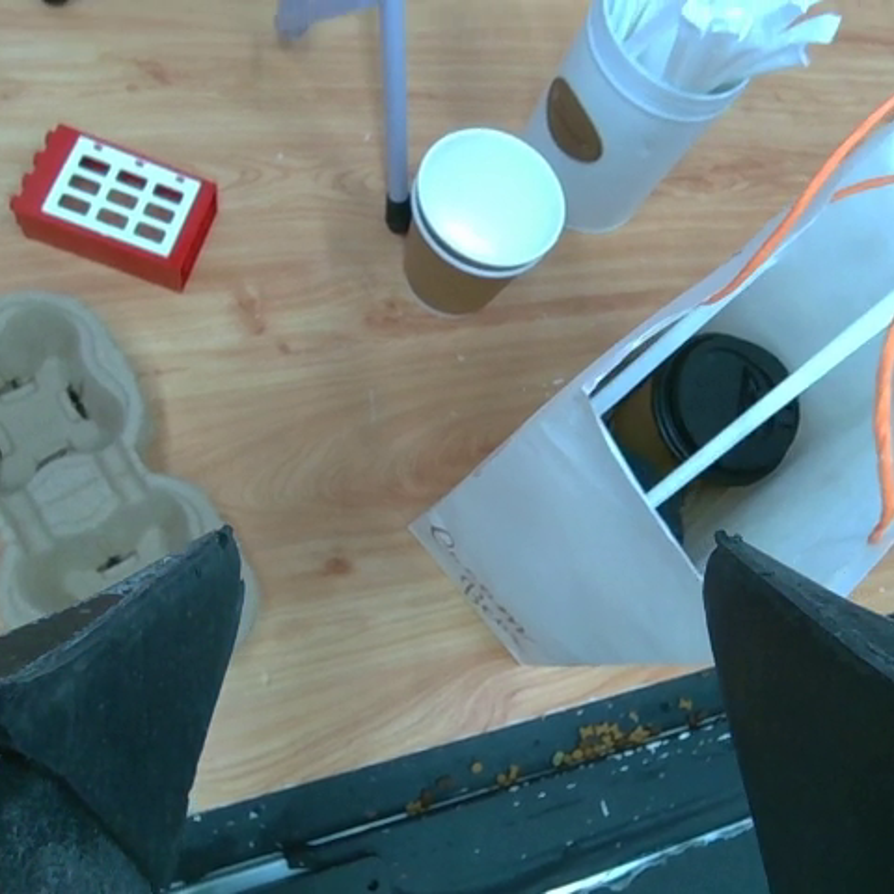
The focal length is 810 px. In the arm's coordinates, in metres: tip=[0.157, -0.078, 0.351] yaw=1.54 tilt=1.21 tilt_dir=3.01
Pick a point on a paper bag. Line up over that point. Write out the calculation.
Paper bag: at (561, 554)
Where the gripper would land: (311, 655)
Offset right in the picture: about 0.088 m
Offset up in the picture: about 0.036 m
Picture right, in the arm's axes = (cos(yaw), sin(yaw)) = (cos(1.54), sin(1.54)) = (0.031, 1.000)
Picture up, in the arm's axes = (-sin(yaw), cos(yaw)) = (-1.000, 0.031)
Move = offset right * picture right + offset up * picture up = 0.088 * (0.031, 1.000) + 0.036 * (-1.000, 0.031) = (-0.033, 0.089) m
New position = tip + move = (0.157, -0.078) + (-0.033, 0.089) = (0.124, 0.011) m
Distance to move = sqrt((-0.033)^2 + 0.089^2) = 0.095 m
Lined up before the move (within 0.02 m)? 0.095 >= 0.02, so no
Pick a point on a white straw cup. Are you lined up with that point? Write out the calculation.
White straw cup: at (615, 125)
Where the gripper would land: (311, 655)
Offset right in the picture: about 0.151 m
Offset up in the picture: about 0.316 m
Picture right, in the arm's axes = (cos(yaw), sin(yaw)) = (cos(1.54), sin(1.54)) = (0.031, 1.000)
Picture up, in the arm's axes = (-sin(yaw), cos(yaw)) = (-1.000, 0.031)
Move = offset right * picture right + offset up * picture up = 0.151 * (0.031, 1.000) + 0.316 * (-1.000, 0.031) = (-0.311, 0.161) m
New position = tip + move = (0.157, -0.078) + (-0.311, 0.161) = (-0.154, 0.083) m
Distance to move = sqrt((-0.311)^2 + 0.161^2) = 0.350 m
Lined up (within 0.02 m)? 0.350 >= 0.02, so no
